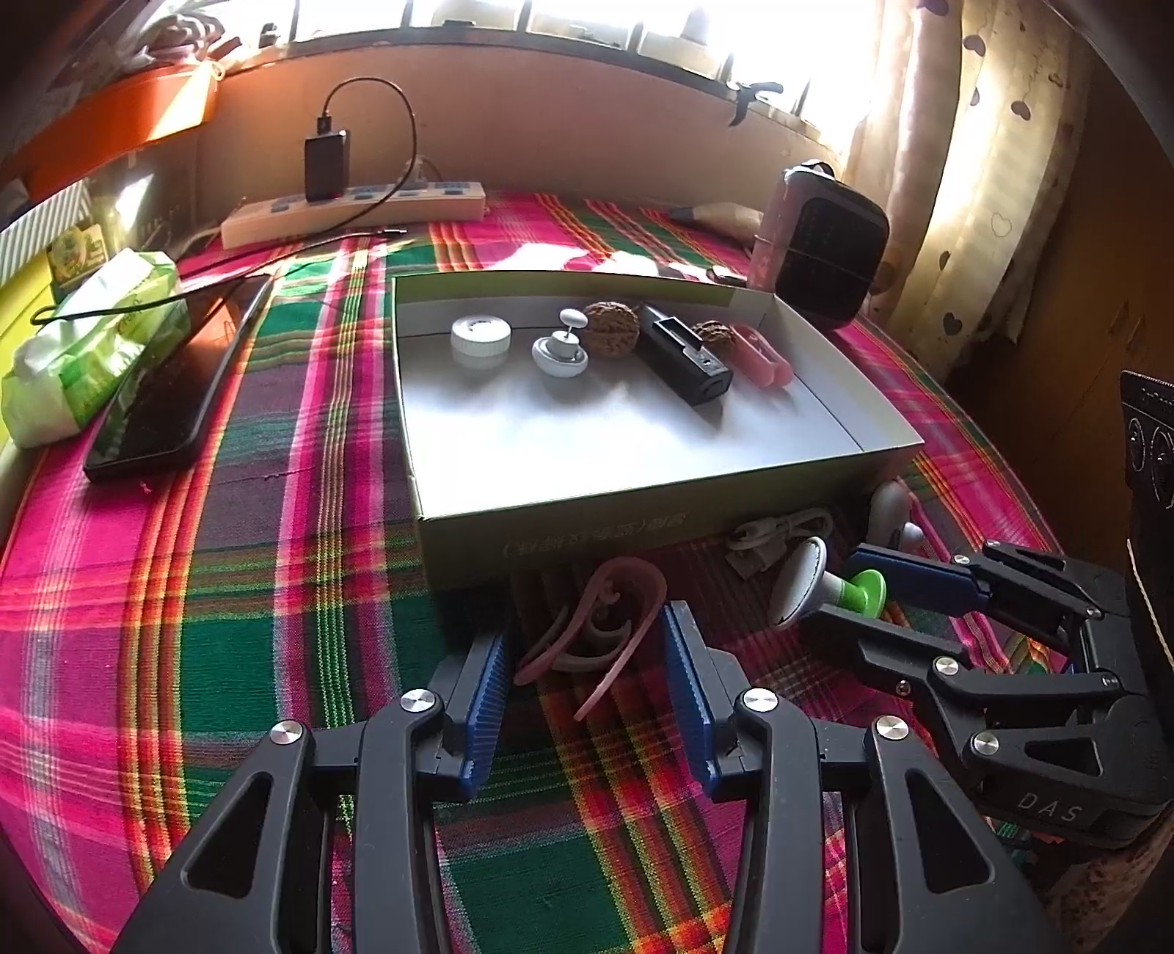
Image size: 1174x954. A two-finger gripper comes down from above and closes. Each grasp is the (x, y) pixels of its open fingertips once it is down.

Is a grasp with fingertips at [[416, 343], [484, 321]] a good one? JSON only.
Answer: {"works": false, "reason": "misses"}

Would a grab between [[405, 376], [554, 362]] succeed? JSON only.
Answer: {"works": false, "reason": "blocked"}

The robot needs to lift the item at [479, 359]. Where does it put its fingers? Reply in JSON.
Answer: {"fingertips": [[437, 369], [515, 347]]}

